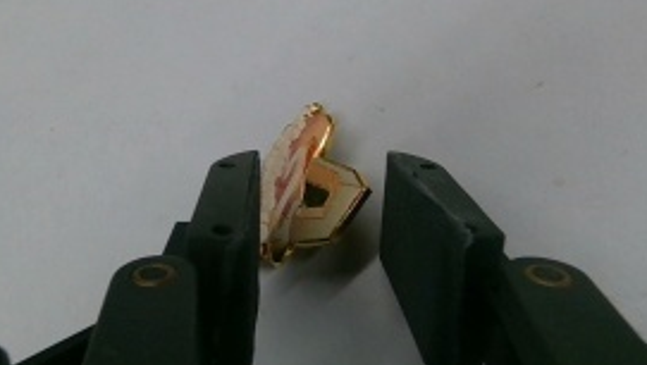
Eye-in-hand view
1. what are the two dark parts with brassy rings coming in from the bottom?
the gripper's fingers
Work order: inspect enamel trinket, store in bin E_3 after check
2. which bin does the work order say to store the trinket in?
The work order says to store it in bin E_3.
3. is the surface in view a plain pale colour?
yes, pale grey-white
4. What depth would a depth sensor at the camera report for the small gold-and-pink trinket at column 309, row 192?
Roughly 11.0 cm from the viewpoint.
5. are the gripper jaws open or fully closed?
open
